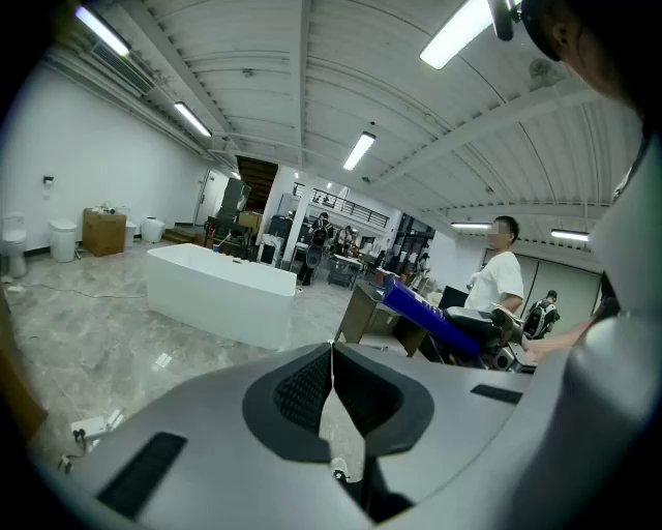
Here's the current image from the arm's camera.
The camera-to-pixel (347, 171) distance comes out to 3.63 metres.
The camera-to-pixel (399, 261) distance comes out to 6.03 metres.
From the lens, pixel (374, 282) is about 4.35 metres away.
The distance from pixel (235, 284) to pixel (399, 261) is 6.11 metres.
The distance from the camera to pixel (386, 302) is 0.21 metres.
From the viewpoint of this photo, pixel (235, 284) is 1.11 metres away.
